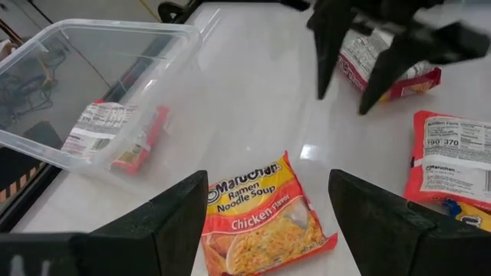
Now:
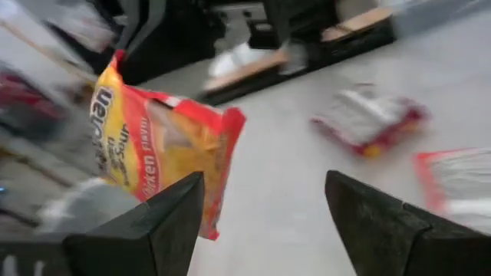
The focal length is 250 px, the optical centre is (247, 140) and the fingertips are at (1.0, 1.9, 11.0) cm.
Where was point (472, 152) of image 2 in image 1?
[469, 122]
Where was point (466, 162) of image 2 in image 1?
[463, 128]
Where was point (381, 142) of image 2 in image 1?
[391, 92]
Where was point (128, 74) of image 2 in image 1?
out of view
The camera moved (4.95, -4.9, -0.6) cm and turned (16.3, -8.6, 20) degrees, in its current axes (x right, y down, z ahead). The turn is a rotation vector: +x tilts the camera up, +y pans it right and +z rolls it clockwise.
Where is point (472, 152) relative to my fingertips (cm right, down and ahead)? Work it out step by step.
Match in image 1: (469, 122)
Lens distortion: small
Corrected for the turn = (469, 122) rotated by (-16.3, 8.6, -20) degrees = (528, 102)
Shift in x = 528 − 472 = 56 px
Pixels from centre = 528 − 247 = 281 px
Depth = (focal length × move right − pixels from centre × move ahead) ÷ shift = (250 × 4.95 − 281 × (-0.6)) ÷ 56 = (1237.5 − (-168.6)) ÷ 56 = 1406.1 ÷ 56 = 25.1 cm
Right of the camera ≈ 22.9 cm
Down from the camera ≈ 1.2 cm
Offset = (right, down, depth) − fingertips = (22.9, 1.2, 25.1) − (1.0, 1.9, 11.0) = (21.9, -0.7, 14.1) cm
Would the fingertips close on that exact spot? no
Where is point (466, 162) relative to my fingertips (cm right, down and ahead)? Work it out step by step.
Match in image 1: (463, 128)
Lens distortion: small
Corrected for the turn = (463, 128) rotated by (-16.3, 8.6, -20) degrees = (525, 111)
Shift in x = 525 − 466 = 59 px
Pixels from centre = 525 − 247 = 278 px
Depth = (focal length × move right − pixels from centre × move ahead) ÷ shift = (250 × 4.95 − 278 × (-0.6)) ÷ 59 = (1237.5 − (-166.8)) ÷ 59 = 1404.3 ÷ 59 = 23.8 cm
Right of the camera ≈ 21.2 cm
Down from the camera ≈ 2.1 cm
Offset = (right, down, depth) − fingertips = (21.2, 2.1, 23.8) − (1.0, 1.9, 11.0) = (20.2, 0.2, 12.8) cm
Would the fingertips close on that exact spot? no
